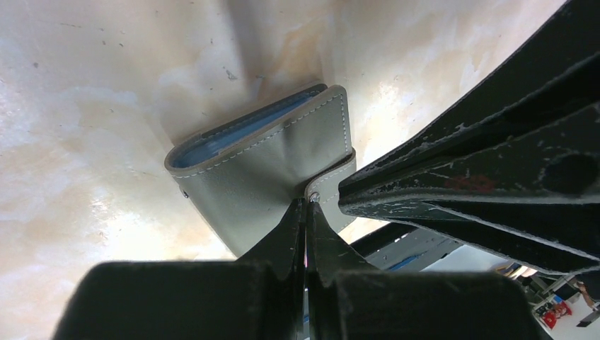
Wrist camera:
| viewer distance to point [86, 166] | 0.111 m |
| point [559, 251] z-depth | 0.099 m |
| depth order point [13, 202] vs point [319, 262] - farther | point [13, 202] |
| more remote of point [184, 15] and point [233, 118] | point [233, 118] |
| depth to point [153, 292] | 0.031 m |
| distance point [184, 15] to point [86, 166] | 0.065 m |
